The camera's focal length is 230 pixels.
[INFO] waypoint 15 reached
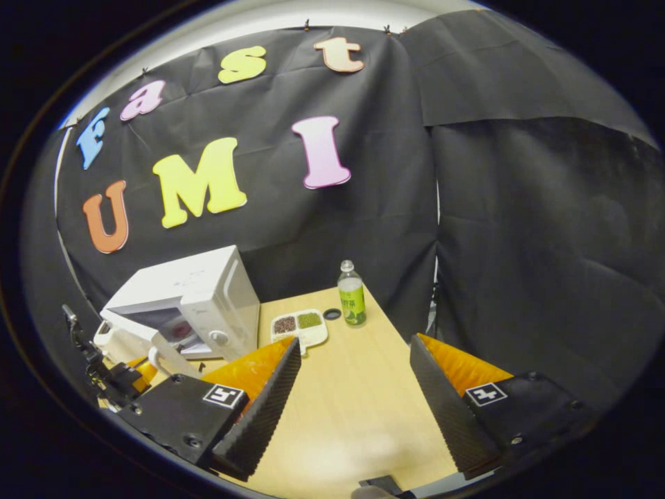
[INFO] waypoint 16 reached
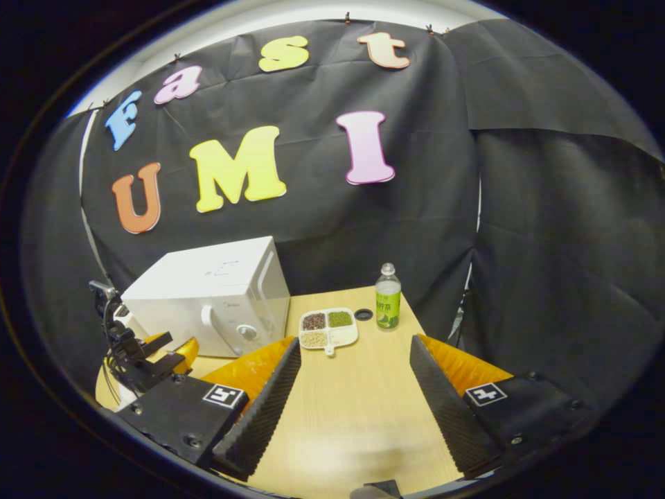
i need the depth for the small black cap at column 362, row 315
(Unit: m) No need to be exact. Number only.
0.62
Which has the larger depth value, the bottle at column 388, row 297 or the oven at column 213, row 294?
bottle
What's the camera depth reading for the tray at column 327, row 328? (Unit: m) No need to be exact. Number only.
0.58
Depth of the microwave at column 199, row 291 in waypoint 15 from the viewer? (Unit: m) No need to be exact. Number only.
0.40
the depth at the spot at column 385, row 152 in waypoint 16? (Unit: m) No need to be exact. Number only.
0.72
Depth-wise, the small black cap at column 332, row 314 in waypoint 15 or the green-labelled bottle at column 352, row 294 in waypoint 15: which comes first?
green-labelled bottle
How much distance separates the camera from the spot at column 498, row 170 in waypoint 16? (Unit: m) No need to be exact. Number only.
0.61
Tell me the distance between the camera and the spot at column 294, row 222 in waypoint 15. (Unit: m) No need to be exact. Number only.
0.80
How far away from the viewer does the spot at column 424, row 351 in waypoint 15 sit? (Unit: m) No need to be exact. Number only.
0.10
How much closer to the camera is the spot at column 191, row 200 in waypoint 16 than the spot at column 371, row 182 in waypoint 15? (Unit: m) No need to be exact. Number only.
0.15
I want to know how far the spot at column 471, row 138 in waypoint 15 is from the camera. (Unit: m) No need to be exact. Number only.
0.57
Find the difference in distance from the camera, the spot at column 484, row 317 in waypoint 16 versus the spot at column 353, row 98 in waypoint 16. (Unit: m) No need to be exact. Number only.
0.14
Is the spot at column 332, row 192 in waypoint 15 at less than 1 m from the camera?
yes
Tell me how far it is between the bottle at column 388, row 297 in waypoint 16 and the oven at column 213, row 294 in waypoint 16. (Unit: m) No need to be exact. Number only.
0.37
